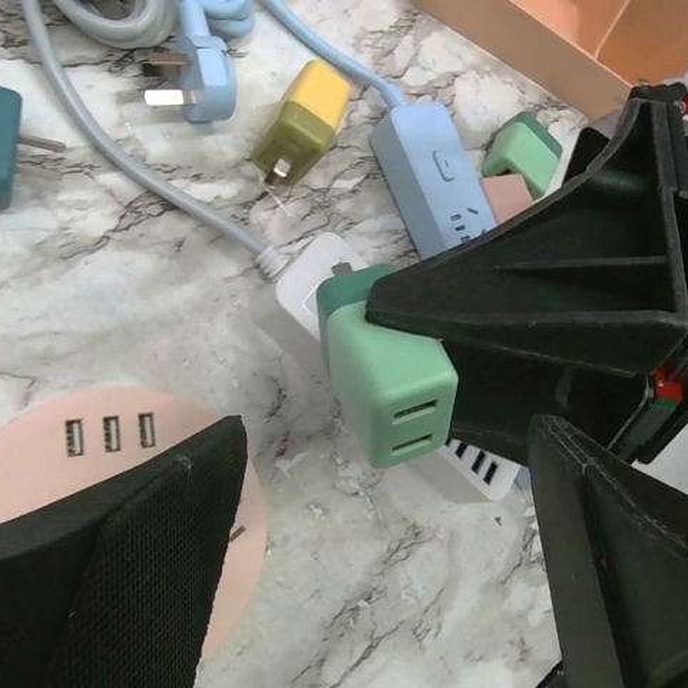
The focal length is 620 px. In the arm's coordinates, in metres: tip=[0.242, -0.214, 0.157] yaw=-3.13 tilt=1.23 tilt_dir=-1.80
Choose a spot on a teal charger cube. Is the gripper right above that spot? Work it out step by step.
Teal charger cube: pixel (392, 371)
Spot straight below the gripper: (198, 473)
Error right in the image ~ 0.004 m
Error up in the image ~ 0.015 m
Image right, in the arm's axes = (cos(yaw), sin(yaw)) = (cos(-3.13), sin(-3.13)) = (-1.000, -0.012)
Image up, in the arm's axes = (-sin(yaw), cos(yaw)) = (0.012, -1.000)
Move = error right * image right + error up * image up = 0.004 * (-1.000, -0.012) + 0.015 * (0.012, -1.000) = (-0.004, -0.015) m
Goal = tip + move = (0.242, -0.214) + (-0.004, -0.015) = (0.238, -0.229) m
Length of the move = sqrt((-0.004)**2 + (-0.015)**2) = 0.016 m
Lined up (within 0.02 m)? 0.016 < 0.02, so yes
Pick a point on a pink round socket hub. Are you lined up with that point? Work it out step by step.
Pink round socket hub: pixel (96, 430)
Spot straight below the gripper: (198, 473)
Error right in the image ~ -0.046 m
Error up in the image ~ 0.011 m
Image right, in the arm's axes = (cos(yaw), sin(yaw)) = (cos(-3.13), sin(-3.13)) = (-1.000, -0.012)
Image up, in the arm's axes = (-sin(yaw), cos(yaw)) = (0.012, -1.000)
Move = error right * image right + error up * image up = -0.046 * (-1.000, -0.012) + 0.011 * (0.012, -1.000) = (0.046, -0.010) m
Goal = tip + move = (0.242, -0.214) + (0.046, -0.010) = (0.288, -0.224) m
Length of the move = sqrt(0.046**2 + (-0.010)**2) = 0.047 m
Lined up (within 0.02 m)? 0.047 >= 0.02, so no
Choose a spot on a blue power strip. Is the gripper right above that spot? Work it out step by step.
Blue power strip: pixel (413, 139)
Spot straight below the gripper: (198, 473)
Error right in the image ~ 0.088 m
Error up in the image ~ 0.180 m
Image right, in the arm's axes = (cos(yaw), sin(yaw)) = (cos(-3.13), sin(-3.13)) = (-1.000, -0.012)
Image up, in the arm's axes = (-sin(yaw), cos(yaw)) = (0.012, -1.000)
Move = error right * image right + error up * image up = 0.088 * (-1.000, -0.012) + 0.180 * (0.012, -1.000) = (-0.086, -0.181) m
Goal = tip + move = (0.242, -0.214) + (-0.086, -0.181) = (0.156, -0.395) m
Length of the move = sqrt((-0.086)**2 + (-0.181)**2) = 0.200 m
Lined up (within 0.02 m)? 0.200 >= 0.02, so no
